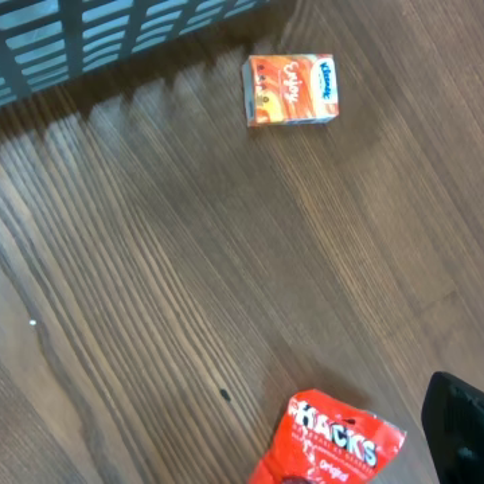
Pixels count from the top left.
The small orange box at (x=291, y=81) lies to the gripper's right.
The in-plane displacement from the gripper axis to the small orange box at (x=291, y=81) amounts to 6.7 cm to the right and 3.5 cm up.
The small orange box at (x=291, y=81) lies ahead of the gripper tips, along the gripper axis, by 29.7 cm.
